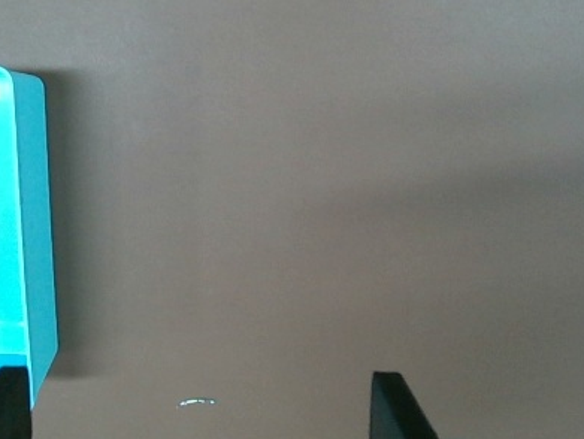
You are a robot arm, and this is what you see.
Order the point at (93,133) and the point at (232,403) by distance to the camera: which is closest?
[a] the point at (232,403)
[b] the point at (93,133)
b
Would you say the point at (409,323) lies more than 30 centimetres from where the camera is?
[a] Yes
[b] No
a
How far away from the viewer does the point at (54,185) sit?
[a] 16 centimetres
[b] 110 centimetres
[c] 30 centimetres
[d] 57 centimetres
d
